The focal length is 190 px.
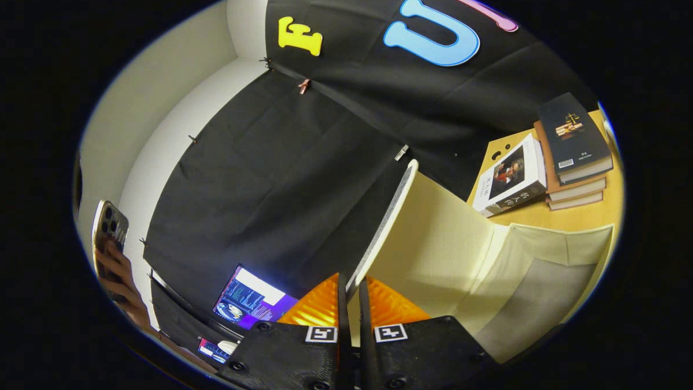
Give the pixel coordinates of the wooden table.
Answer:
(531, 214)

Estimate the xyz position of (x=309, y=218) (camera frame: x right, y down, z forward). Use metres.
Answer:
(-0.171, 0.127, 0.865)

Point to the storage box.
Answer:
(531,254)

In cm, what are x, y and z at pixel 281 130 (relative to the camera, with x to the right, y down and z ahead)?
(-36.7, -41.6, 95.8)

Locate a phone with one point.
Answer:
[108, 225]

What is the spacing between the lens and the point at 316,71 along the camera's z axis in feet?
2.892

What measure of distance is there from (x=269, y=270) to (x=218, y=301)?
14.73 inches

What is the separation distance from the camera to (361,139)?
37.89 inches

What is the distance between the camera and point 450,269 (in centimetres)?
18.0

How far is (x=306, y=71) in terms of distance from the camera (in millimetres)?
919

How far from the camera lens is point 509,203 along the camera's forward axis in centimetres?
30.3

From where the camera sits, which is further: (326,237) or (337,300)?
(326,237)

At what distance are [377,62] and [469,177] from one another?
0.770 m

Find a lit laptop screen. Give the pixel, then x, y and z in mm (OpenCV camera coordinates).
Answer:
(249, 300), at (-464, 566, 670)

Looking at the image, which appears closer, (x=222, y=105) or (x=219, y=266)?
(x=219, y=266)

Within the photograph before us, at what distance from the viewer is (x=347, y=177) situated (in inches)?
36.00

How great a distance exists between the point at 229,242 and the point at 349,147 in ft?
2.773

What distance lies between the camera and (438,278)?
17.6 centimetres

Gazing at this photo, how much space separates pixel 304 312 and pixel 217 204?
3.373ft

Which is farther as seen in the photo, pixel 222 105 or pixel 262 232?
pixel 222 105

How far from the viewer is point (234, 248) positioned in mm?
818
